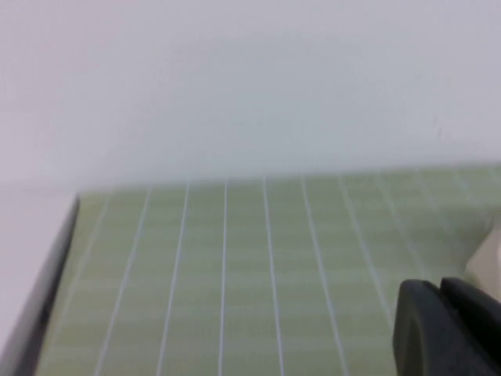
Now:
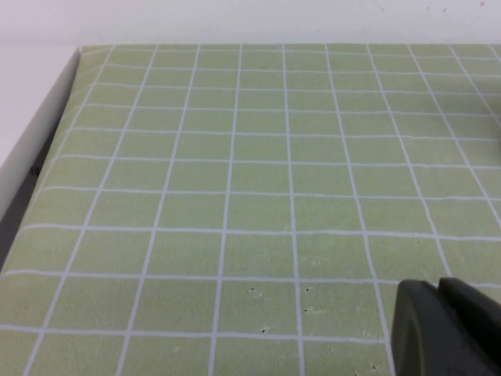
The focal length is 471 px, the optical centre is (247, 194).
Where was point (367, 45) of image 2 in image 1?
[340, 177]
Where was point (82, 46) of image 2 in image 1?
[82, 188]
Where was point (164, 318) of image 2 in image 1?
out of view
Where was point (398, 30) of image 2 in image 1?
[367, 158]
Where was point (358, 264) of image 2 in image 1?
out of view
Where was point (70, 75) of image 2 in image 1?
[71, 220]
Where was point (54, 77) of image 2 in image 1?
[57, 226]
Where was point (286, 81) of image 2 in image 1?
[268, 218]
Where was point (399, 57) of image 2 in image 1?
[369, 186]
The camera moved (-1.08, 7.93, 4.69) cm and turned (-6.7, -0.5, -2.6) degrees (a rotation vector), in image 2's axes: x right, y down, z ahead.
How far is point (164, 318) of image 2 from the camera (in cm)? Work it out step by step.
In image 1: out of view, so can't triangulate
Estimated depth ~ 27.3 cm
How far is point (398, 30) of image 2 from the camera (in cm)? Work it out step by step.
In image 1: (367, 158)
Lens distortion: small
Corrected for the turn = (367, 158) rotated by (6.7, 0.5, 2.6) degrees = (376, 107)
Parallax in y = 107 - 30 = 77 px
Pixels from centre = 107 - 194 = -87 px
Depth = (focal length * move down - pixels from centre * move ahead) / parallax = (471 * 7.93 - (-87) * 4.69) / 77 = (3735.03 - (-408.03)) / 77 = 4143.06 / 77 = 53.8 cm
